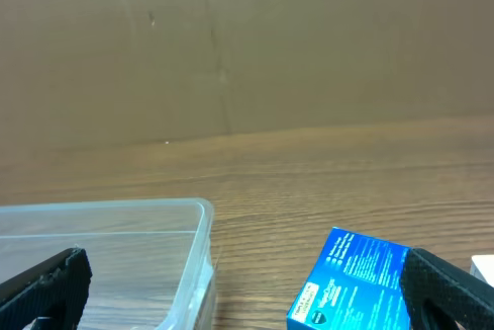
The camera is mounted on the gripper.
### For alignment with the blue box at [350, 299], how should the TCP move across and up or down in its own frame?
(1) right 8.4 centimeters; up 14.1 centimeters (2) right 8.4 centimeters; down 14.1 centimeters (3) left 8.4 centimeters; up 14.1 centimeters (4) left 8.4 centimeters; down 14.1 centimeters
(2) right 8.4 centimeters; down 14.1 centimeters

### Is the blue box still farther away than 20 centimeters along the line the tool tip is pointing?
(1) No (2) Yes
(1) No

